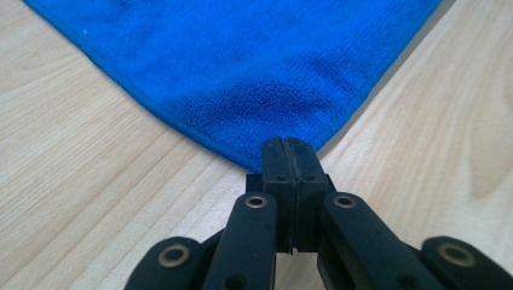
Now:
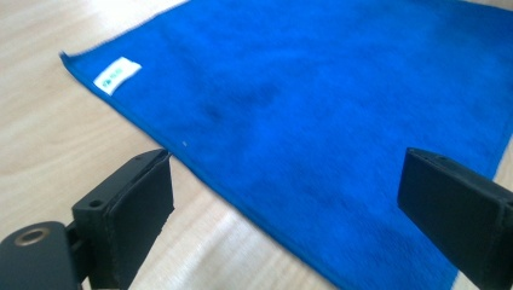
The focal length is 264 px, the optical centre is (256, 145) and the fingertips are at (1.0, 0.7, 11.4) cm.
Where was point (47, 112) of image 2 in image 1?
[18, 39]
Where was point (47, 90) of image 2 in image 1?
[17, 15]
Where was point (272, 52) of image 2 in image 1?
out of view
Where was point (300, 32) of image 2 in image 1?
out of view
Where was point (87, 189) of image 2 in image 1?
[59, 113]
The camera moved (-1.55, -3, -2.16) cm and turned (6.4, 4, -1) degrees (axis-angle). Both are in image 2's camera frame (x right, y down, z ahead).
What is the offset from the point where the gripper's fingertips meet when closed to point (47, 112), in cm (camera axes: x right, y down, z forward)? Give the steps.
In image 1: (18, 39)
Lens distortion: small
With the camera's turn undone = (18, 39) rotated by (-6.4, -4, 1) degrees = (-5, 62)
Disparity in x = -5 − 47 = -52 px
Pixels from centre = -5 − 256 = -261 px
Depth = (focal length × move right − pixels from centre × move ahead) ÷ disparity = (264 × (-1.55) − (-261) × (-2.16)) ÷ (-52) = (-409.2 − 563.76) ÷ (-52) = -972.96 ÷ (-52) = 18.7 cm
Right of the camera ≈ -15.0 cm
Down from the camera ≈ -2.3 cm
Offset = (right, down, depth) − fingertips = (-15.0, -2.3, 18.7) − (1.0, 0.7, 11.4) = (-16.0, -3.0, 7.3) cm
Between the fingers? no
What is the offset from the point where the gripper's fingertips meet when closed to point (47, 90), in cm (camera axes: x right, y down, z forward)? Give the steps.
In image 1: (17, 15)
Lens distortion: small
With the camera's turn undone = (17, 15) rotated by (-6.4, -4, 1) degrees = (-3, 38)
Disparity in y = 38 − 90 = -52 px
Pixels from centre = 38 − 145 = -107 px
Depth = (focal length × move down − pixels from centre × move ahead) ÷ disparity = (264 × (-3) − (-107) × (-2.16)) ÷ (-52) = (-792 − 231.12) ÷ (-52) = -1023.12 ÷ (-52) = 19.7 cm
Right of the camera ≈ -15.8 cm
Down from the camera ≈ -4.2 cm
Offset = (right, down, depth) − fingertips = (-15.8, -4.2, 19.7) − (1.0, 0.7, 11.4) = (-16.8, -4.9, 8.3) cm
Between the fingers? no
